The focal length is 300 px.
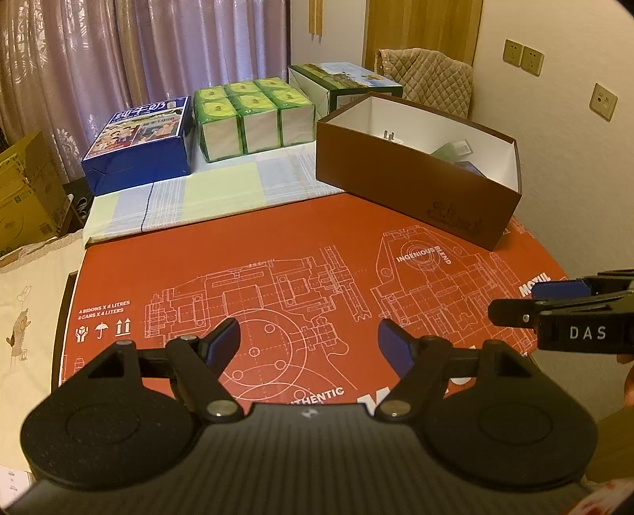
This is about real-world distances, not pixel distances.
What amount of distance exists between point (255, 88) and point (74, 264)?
75.6cm

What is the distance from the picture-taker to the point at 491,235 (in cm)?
39.1

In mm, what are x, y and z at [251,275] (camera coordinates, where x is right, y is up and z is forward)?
(-77, -32, 381)

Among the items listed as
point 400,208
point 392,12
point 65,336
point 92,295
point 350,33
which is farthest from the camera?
point 350,33

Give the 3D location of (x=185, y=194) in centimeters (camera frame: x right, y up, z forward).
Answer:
(-22.7, 10.5, 50.1)

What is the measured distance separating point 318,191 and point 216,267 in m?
0.22

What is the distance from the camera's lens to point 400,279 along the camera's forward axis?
0.38 meters

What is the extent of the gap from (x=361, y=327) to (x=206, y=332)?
7.09 inches

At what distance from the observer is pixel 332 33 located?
2.854ft

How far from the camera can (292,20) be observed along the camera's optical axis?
3.759ft

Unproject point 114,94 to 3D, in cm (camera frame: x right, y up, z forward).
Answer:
(-104.0, 83.5, 115.2)

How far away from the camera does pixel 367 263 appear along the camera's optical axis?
39.8 centimetres

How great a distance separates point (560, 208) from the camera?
2.359 ft

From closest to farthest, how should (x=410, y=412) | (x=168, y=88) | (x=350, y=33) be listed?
(x=410, y=412), (x=350, y=33), (x=168, y=88)

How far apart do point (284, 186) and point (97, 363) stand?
471mm

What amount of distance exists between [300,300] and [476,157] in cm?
49.1

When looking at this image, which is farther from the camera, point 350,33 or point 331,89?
point 350,33

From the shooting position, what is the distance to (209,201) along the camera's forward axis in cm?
48.5

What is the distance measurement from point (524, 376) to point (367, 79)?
0.73m

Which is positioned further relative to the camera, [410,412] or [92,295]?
[92,295]

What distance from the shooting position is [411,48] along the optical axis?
2.405 ft

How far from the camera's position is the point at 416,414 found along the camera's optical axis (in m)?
0.06

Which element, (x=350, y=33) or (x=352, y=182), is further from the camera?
(x=350, y=33)
